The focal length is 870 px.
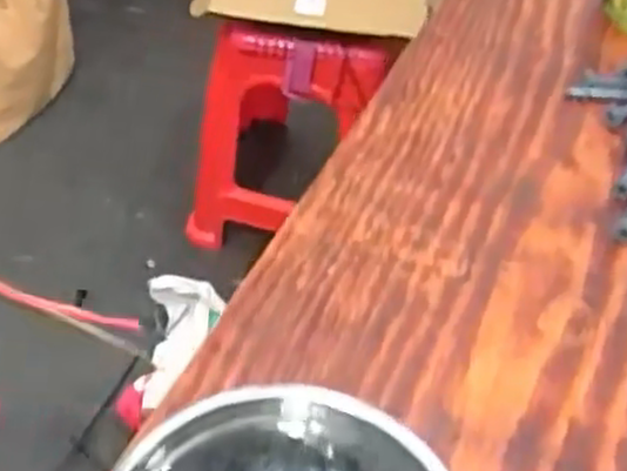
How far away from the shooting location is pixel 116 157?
1.877m

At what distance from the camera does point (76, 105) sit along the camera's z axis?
2.008 metres

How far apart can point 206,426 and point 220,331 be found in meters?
0.119

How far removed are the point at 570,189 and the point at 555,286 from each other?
11.5cm

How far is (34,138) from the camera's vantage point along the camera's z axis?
77.44 inches

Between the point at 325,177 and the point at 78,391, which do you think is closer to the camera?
the point at 325,177

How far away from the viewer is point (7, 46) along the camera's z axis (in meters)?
1.738

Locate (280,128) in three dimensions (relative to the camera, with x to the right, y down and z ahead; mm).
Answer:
(-77, -246, 1993)

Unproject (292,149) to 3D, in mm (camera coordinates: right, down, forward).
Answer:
(-48, -199, 2011)

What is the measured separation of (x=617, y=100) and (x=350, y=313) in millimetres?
389

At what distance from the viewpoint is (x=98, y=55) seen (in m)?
2.013

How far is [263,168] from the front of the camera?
2.047 metres

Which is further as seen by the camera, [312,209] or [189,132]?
[189,132]

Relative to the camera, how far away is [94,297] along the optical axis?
62.88 inches

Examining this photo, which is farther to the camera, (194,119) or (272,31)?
(194,119)

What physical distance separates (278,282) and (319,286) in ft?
0.112

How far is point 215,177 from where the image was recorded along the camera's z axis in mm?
1623

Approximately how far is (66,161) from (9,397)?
2.071ft

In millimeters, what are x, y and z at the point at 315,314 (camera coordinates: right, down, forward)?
(1, 63, 704)

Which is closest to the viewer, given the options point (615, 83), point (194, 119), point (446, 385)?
point (446, 385)

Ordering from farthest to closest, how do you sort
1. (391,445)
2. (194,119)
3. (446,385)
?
1. (194,119)
2. (446,385)
3. (391,445)

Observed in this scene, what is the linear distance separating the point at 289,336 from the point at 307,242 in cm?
10.0

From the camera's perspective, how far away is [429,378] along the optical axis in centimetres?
66.7
